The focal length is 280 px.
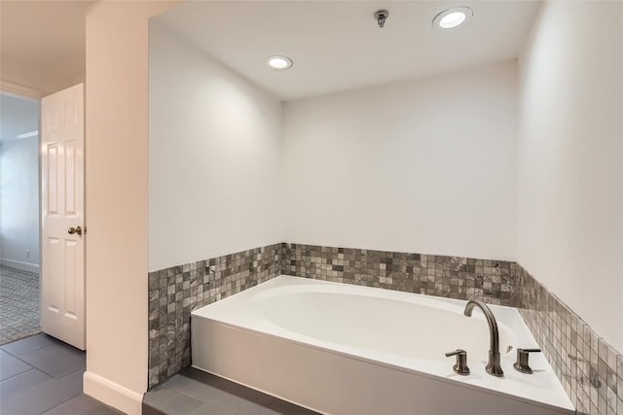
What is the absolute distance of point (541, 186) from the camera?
1351mm

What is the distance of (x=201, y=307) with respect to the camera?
5.87 ft

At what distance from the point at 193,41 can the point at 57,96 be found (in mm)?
1438

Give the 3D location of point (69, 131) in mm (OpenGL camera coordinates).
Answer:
(-1877, 589, -2162)

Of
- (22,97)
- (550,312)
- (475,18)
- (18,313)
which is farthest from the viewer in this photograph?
(18,313)

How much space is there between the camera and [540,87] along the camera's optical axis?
1352 mm

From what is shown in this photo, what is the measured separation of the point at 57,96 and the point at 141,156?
1.48m

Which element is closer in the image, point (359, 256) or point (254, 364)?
point (254, 364)

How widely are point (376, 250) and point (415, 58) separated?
4.57 ft

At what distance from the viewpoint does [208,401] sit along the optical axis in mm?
1413

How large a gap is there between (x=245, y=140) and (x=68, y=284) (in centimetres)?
183

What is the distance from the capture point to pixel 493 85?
189 cm

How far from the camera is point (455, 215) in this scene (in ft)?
6.56

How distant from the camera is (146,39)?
4.84ft

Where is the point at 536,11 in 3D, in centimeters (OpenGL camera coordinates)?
(111, 97, -137)

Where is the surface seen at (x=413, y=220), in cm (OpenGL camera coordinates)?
(78, -10, -212)

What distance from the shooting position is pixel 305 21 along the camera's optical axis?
1.49 metres

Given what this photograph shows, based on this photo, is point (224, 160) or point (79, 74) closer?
point (224, 160)

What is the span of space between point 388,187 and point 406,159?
0.24 metres

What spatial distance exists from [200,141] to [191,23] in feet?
2.09

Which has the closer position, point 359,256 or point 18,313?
point 359,256

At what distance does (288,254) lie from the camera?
2.61 m

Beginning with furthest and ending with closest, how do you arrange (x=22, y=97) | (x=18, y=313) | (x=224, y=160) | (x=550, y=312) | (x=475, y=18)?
(x=18, y=313) → (x=22, y=97) → (x=224, y=160) → (x=475, y=18) → (x=550, y=312)
